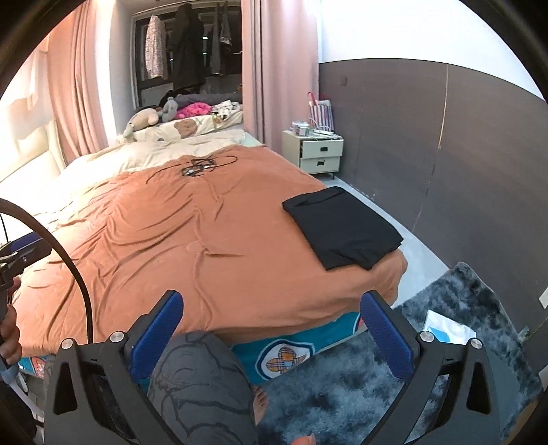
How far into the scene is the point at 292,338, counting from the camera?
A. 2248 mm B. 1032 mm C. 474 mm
C
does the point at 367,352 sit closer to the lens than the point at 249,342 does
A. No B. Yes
A
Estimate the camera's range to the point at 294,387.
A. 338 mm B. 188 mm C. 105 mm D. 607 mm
D
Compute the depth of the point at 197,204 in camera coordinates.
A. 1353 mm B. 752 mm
B
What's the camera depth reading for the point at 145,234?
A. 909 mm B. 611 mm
B
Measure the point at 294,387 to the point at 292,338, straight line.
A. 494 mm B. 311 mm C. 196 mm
B
